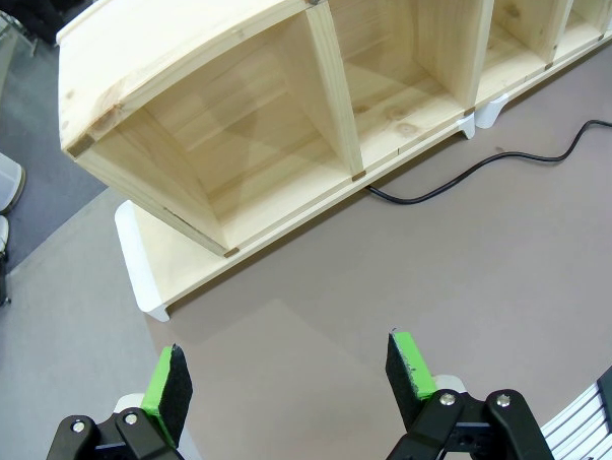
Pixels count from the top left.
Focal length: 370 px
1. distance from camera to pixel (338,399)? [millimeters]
435mm
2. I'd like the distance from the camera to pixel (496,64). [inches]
18in
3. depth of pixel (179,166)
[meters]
0.45m
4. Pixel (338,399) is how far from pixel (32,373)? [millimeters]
871mm
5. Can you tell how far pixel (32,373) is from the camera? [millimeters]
756mm
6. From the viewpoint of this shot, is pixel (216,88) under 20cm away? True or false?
false
